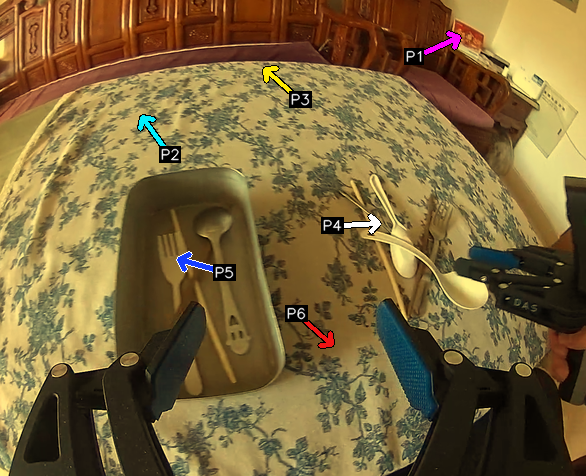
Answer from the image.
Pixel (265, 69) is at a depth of 21.7 inches.
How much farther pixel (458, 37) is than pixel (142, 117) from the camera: 27.5 inches.
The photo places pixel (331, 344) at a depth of 9.1 inches.
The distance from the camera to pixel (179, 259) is 9.7 inches.
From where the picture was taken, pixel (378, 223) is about 12.6 inches away.
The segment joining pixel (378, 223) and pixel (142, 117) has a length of 16.8 inches.
